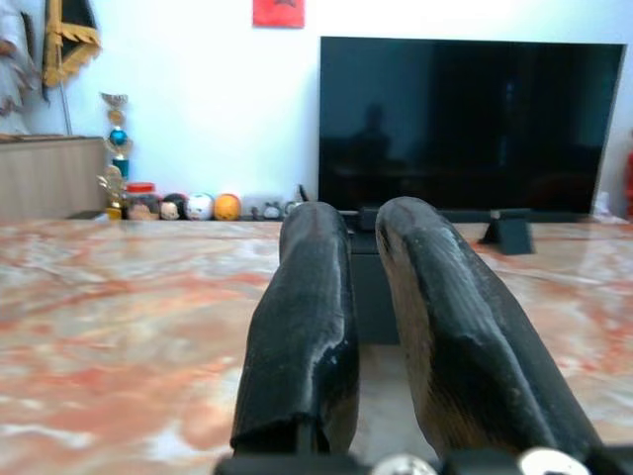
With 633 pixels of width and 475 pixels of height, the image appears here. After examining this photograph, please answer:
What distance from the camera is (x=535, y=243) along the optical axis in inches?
30.54

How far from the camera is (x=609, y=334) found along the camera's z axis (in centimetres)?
43.5

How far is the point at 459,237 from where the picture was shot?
0.249ft

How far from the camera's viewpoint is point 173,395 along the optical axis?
1.083 feet

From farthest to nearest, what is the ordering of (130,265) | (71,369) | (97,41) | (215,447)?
(97,41) > (130,265) > (71,369) > (215,447)

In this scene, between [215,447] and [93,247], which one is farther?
[93,247]

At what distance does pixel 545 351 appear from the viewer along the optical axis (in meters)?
0.064

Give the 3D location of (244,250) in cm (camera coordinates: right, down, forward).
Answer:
(-12.5, 3.3, 71.0)

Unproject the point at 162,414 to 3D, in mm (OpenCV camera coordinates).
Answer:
(-119, 142, 309)

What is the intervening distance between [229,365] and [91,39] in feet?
5.115

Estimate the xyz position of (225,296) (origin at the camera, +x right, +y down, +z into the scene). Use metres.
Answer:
(-0.118, 0.084, 0.521)

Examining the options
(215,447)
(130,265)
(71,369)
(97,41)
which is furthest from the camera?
(97,41)

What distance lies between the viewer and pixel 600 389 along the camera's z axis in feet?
1.126

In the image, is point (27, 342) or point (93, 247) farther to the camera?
point (93, 247)

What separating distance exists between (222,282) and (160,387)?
234 mm

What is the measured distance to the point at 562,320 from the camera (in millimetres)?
467

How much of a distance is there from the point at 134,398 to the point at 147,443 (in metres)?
0.057

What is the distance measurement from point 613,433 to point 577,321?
0.198 metres

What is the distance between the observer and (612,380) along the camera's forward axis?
356 mm

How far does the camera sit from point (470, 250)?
0.236 ft

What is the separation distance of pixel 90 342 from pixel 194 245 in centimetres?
34.8

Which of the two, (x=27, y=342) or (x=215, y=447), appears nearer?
(x=215, y=447)

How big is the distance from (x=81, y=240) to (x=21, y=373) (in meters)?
0.476
